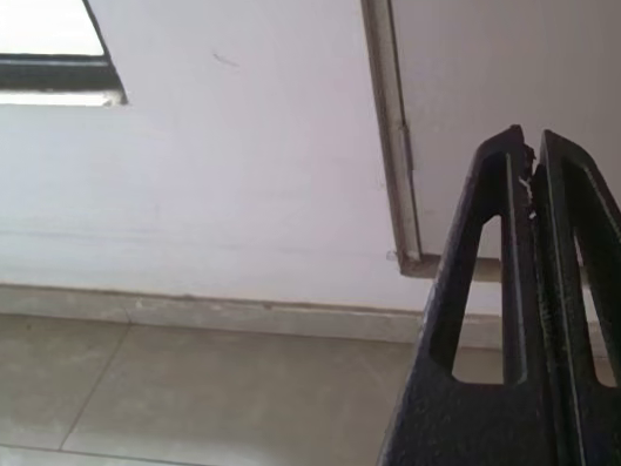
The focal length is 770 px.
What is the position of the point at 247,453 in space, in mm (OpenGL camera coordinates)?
(-103, -386, -1416)

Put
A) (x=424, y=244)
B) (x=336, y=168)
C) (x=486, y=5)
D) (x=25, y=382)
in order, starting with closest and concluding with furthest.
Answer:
(x=486, y=5), (x=336, y=168), (x=424, y=244), (x=25, y=382)

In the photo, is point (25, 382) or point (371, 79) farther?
point (25, 382)

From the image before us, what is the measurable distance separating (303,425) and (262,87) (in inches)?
24.35

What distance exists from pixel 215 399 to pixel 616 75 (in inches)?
37.12

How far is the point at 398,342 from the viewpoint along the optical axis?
1506mm

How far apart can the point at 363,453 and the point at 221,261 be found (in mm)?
445

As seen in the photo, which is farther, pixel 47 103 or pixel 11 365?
pixel 11 365

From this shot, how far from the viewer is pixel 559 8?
98.8 cm

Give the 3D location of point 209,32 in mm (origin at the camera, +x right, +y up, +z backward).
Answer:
(-142, 295, -1149)

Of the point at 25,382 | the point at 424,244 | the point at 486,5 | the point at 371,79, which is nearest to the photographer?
the point at 486,5

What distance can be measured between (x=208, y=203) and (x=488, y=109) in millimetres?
538

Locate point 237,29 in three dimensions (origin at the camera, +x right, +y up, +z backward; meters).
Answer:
(-0.101, 0.296, -1.133)

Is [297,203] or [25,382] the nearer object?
[297,203]

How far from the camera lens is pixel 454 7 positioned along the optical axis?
1.035 m

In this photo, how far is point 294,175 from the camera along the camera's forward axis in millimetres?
1299

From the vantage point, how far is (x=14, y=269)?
1.702 meters

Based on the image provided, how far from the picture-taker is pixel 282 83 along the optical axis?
1174mm

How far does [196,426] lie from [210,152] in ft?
1.690

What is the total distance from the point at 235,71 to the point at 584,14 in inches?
20.63

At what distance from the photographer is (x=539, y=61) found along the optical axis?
1.051m

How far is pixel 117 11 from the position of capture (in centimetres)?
117.1

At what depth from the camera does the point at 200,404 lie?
4.962 feet
